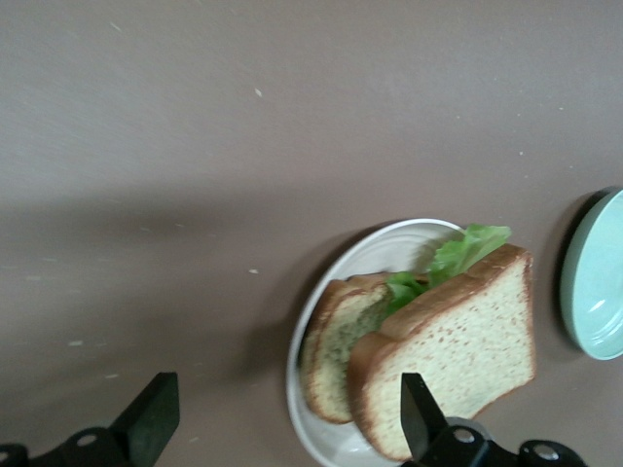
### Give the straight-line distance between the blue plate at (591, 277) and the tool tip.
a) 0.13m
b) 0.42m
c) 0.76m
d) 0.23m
b) 0.42m

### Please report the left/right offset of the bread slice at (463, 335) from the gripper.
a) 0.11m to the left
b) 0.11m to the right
b) 0.11m to the right

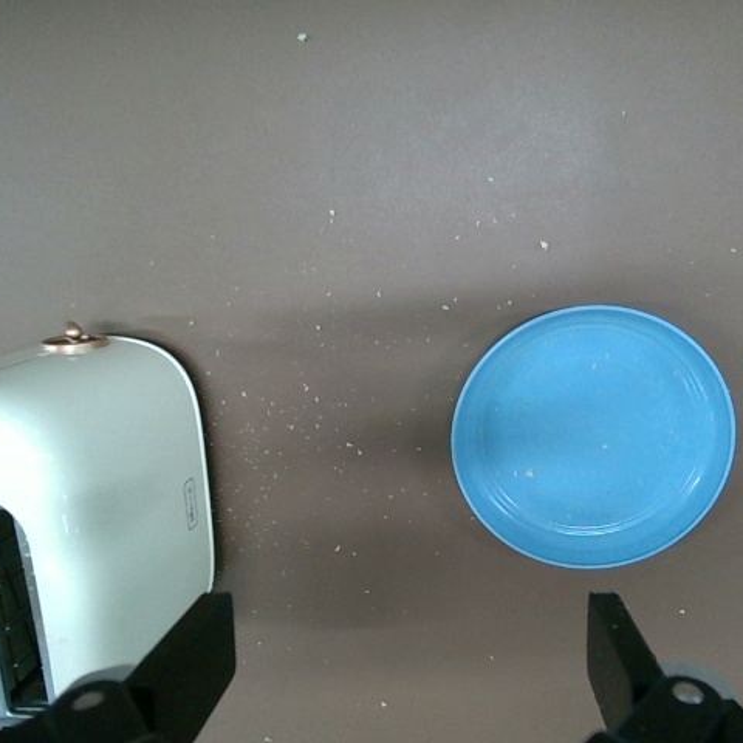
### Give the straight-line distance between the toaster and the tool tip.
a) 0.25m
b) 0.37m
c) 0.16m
a) 0.25m

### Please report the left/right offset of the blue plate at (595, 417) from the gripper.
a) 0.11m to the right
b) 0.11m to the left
a) 0.11m to the right

